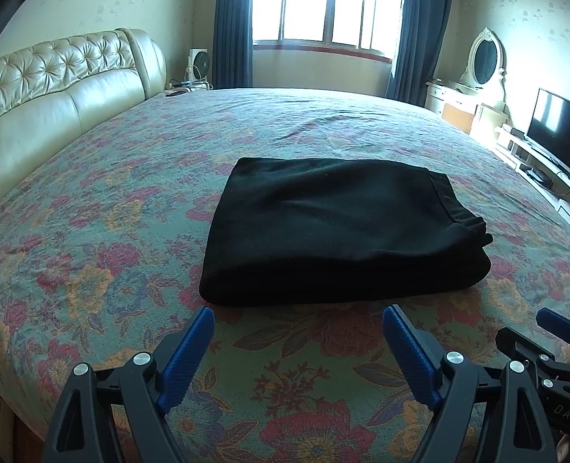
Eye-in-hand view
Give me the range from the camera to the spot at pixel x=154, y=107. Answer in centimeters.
100.0 cm
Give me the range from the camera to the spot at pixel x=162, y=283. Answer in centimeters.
22.3 cm
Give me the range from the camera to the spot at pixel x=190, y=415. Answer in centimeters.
13.0 cm
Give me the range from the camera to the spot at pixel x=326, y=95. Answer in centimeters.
119.3 cm
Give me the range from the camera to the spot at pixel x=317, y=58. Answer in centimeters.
249.4 cm
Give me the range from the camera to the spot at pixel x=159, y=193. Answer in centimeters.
35.9 cm
